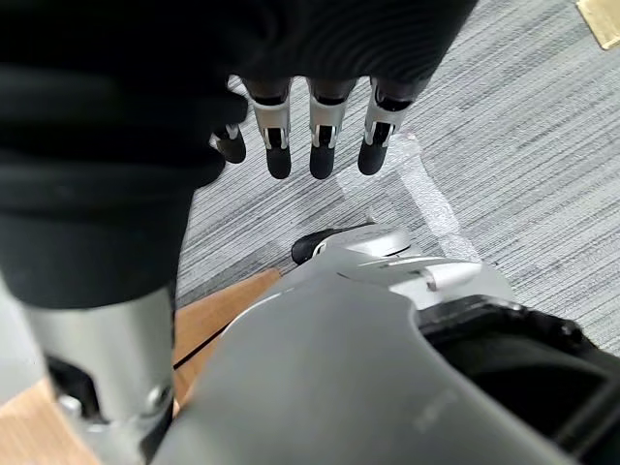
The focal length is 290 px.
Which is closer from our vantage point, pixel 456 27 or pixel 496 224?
pixel 456 27

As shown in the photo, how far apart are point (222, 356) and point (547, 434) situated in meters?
0.089

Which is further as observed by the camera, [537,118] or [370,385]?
[537,118]

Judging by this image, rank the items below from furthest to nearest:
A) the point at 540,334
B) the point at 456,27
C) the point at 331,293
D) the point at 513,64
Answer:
1. the point at 513,64
2. the point at 331,293
3. the point at 540,334
4. the point at 456,27

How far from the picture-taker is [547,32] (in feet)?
1.846

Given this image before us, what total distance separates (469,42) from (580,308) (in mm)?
590

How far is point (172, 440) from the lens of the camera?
7.4 cm

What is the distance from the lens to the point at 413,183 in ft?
1.994

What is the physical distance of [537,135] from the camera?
580mm

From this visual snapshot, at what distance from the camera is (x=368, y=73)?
7.4 centimetres

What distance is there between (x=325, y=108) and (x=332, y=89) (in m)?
0.018

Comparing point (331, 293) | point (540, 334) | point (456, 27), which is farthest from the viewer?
point (331, 293)

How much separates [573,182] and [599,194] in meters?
0.059

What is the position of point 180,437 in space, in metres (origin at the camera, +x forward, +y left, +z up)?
(0.074, 0.031, -0.049)

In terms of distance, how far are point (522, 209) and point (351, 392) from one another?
27.17 inches

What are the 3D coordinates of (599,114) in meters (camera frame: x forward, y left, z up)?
(0.568, -0.590, 0.257)

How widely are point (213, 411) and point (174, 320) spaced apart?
30 millimetres

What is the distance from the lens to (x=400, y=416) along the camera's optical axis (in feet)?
0.202

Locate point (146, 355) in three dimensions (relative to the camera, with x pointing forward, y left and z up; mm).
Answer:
(62, 33, -24)

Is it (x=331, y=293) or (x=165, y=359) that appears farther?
(x=331, y=293)

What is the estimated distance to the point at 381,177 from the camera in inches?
24.12

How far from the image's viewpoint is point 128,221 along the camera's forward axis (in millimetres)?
49

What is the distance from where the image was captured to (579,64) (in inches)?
22.17
